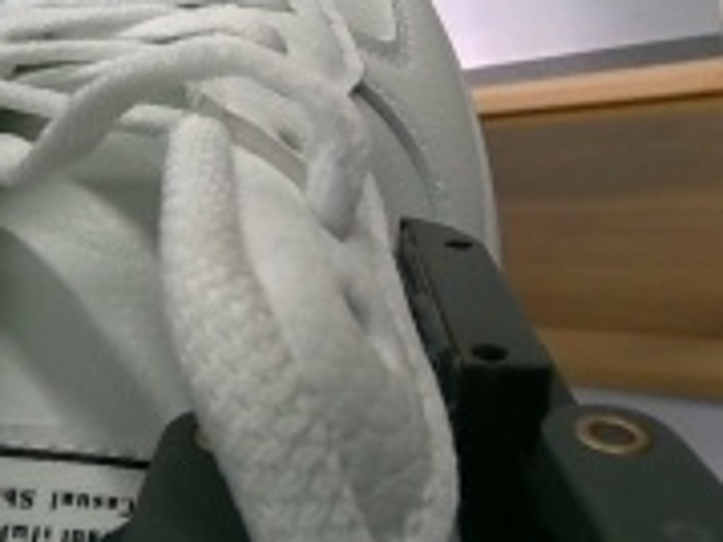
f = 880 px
Query: closest to cam between pixel (111, 74) and pixel (232, 188)?
Result: Pixel (232, 188)
Query: Tell me which of pixel (317, 252) and pixel (539, 309) sits nearer to the lens.
Result: Pixel (317, 252)
Query: I want to know how far pixel (98, 483) is from the labelled tongue located at (26, 366). In metres, please.
Result: Roughly 0.017 meters
Query: From this vantage point, how far off is the labelled tongue located at (26, 366) (metres)?
Result: Roughly 0.097 meters
Query: Can you tell me whether pixel (195, 18) or pixel (98, 483) is closer to the camera?
Result: Pixel (98, 483)
Query: what is distance of pixel (107, 321) to the camera
In metres, please.
Result: Roughly 0.099 meters
